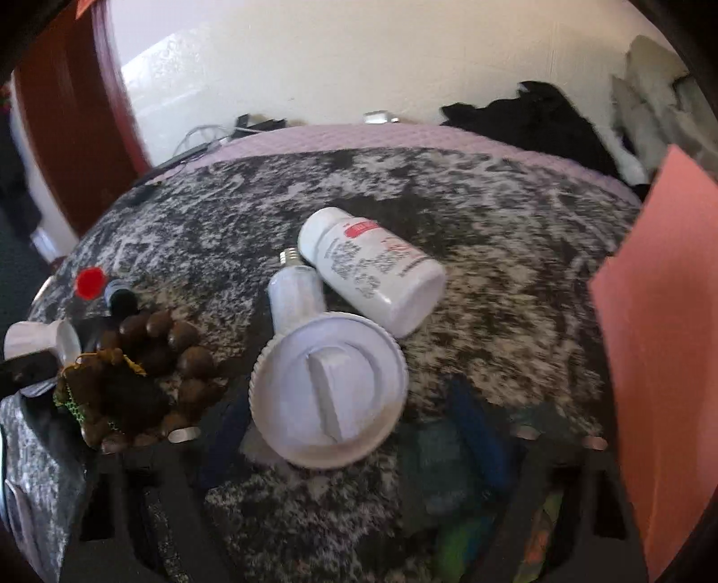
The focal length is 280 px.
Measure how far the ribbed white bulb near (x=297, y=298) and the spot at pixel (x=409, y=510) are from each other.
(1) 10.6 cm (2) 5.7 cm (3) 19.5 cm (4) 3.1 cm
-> (1)
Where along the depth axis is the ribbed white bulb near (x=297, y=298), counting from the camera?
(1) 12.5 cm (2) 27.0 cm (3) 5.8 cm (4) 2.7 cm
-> (1)
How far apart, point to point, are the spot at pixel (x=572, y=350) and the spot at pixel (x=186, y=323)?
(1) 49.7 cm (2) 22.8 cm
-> (2)
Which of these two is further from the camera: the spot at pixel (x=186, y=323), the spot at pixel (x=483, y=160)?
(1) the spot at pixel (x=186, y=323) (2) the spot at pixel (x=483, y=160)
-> (2)
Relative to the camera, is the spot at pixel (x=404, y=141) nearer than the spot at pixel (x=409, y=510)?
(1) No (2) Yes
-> (1)
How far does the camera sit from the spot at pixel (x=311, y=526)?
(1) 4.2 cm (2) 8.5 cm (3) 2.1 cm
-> (2)
